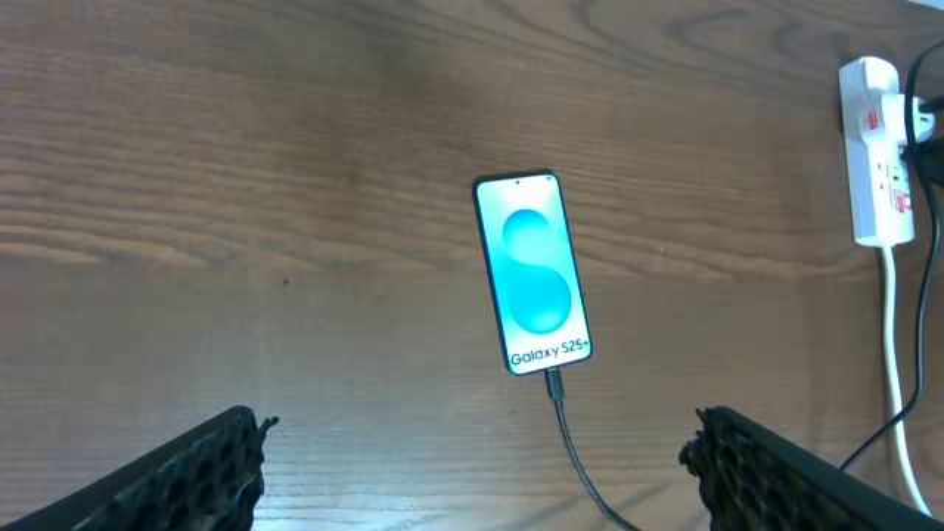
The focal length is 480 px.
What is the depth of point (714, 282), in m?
0.45
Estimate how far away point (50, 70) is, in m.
0.31
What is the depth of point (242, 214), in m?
0.34
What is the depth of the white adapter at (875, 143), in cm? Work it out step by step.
Actual size: about 20.6 cm
Edge pixels: (868, 56), (885, 246)
Size in pixels = sqrt((885 - 868)^2 + (246 - 56)^2) = 191 px
Distance = focal length * actual size / size in pixels = 480 * 20.6 / 191 = 51.8 cm
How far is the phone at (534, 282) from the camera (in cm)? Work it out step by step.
Actual size: about 16.0 cm
Edge pixels: (513, 172), (551, 366)
Size in pixels = sqrt((551 - 513)^2 + (366 - 172)^2) = 198 px
Distance = focal length * actual size / size in pixels = 480 * 16.0 / 198 = 38.8 cm
